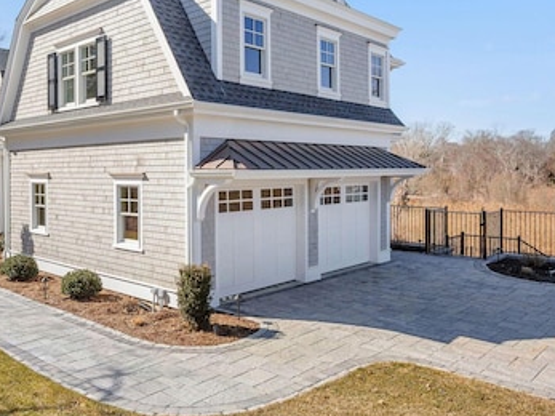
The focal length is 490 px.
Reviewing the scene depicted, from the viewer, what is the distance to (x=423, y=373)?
290 inches

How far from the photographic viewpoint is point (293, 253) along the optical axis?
40.4ft

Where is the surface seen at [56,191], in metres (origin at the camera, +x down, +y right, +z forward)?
(-0.45, -5.93, 12.31)

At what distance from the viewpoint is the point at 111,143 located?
10729 mm

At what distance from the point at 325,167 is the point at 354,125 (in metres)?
3.19

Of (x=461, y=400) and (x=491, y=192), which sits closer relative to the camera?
(x=461, y=400)

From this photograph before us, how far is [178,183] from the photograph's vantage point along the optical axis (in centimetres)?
947

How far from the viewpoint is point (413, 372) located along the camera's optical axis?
7.41 metres

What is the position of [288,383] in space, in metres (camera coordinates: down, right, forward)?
(2.32, 0.10, 6.74)

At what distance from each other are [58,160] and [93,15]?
3.87 meters

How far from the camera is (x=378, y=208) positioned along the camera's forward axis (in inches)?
610

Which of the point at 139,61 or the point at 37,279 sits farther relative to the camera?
the point at 37,279

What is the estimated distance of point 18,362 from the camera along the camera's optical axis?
6821 mm

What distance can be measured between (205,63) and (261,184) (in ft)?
9.59

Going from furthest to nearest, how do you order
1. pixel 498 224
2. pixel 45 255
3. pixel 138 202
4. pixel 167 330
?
1. pixel 498 224
2. pixel 45 255
3. pixel 138 202
4. pixel 167 330

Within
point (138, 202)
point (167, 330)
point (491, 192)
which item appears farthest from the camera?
point (491, 192)

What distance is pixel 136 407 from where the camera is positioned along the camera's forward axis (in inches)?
226

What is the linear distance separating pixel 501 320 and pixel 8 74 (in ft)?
45.0

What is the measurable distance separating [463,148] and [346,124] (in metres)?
39.2

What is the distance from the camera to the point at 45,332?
324 inches

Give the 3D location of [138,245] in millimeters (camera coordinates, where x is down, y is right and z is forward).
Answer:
(818, -3051, 10338)

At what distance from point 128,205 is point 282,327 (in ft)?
14.2

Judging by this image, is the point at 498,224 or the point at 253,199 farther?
the point at 498,224
